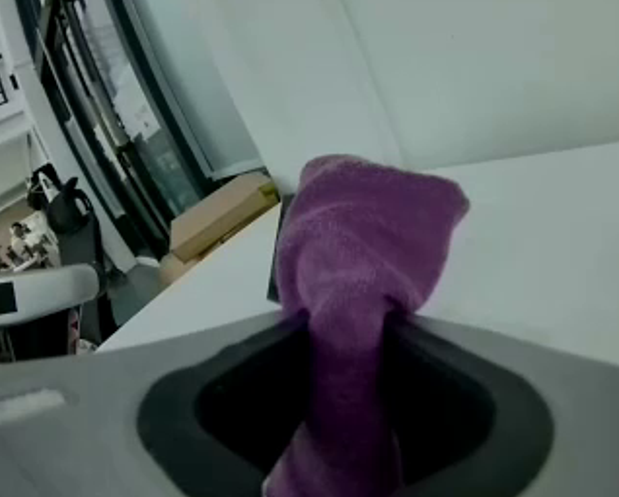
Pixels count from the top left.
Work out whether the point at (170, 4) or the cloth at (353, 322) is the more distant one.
The point at (170, 4).
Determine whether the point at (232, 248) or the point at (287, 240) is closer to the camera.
The point at (287, 240).
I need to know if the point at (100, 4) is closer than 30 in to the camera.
No.
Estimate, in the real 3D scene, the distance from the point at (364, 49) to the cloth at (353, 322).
21 in.
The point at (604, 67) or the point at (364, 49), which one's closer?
The point at (604, 67).
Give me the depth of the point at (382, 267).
4 in.
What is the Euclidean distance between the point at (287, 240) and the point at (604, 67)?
21 in.
